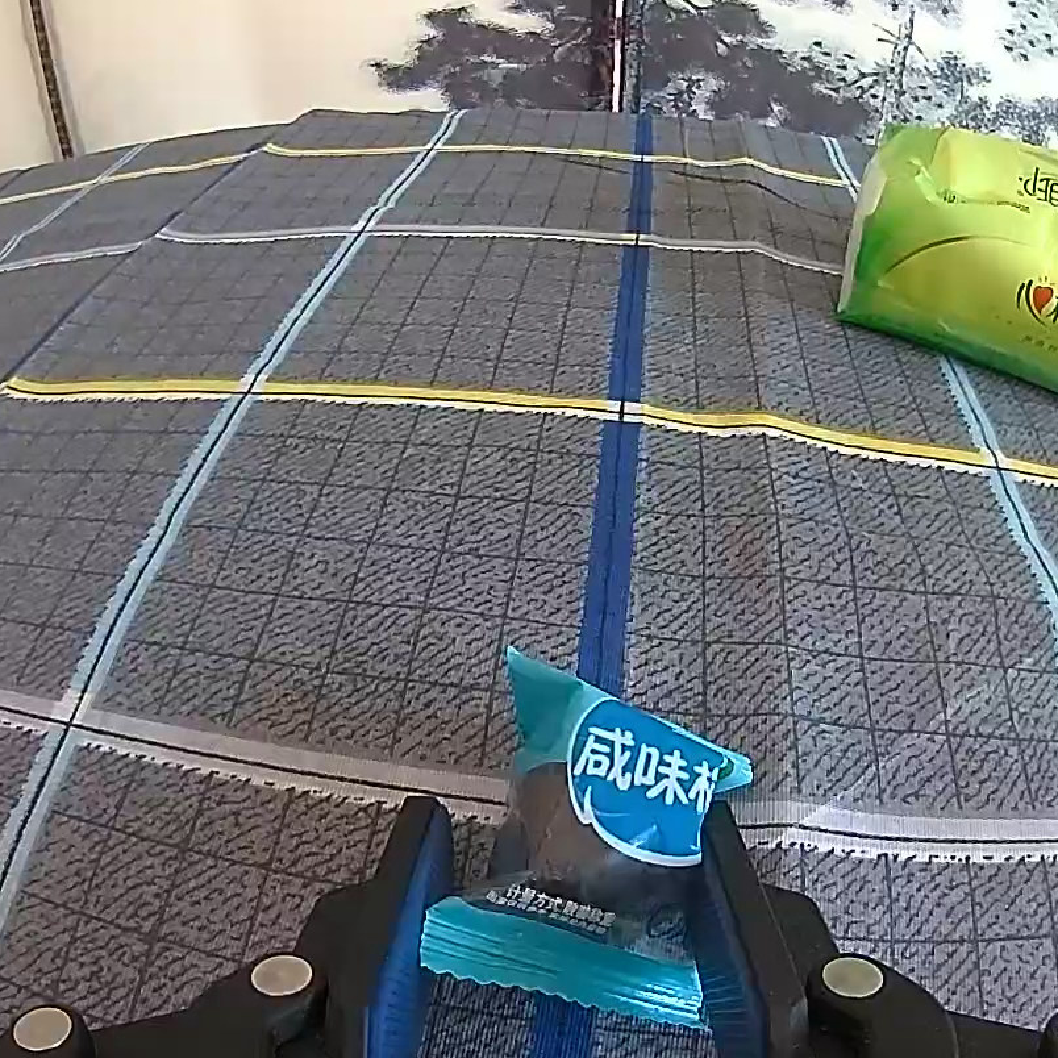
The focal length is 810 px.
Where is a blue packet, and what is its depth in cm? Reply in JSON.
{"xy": [582, 907], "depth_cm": 10.1}
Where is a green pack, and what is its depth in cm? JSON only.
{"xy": [1006, 253], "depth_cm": 19.4}
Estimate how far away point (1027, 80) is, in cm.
45.2
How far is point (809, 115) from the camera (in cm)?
49.8
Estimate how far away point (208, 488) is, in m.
0.183
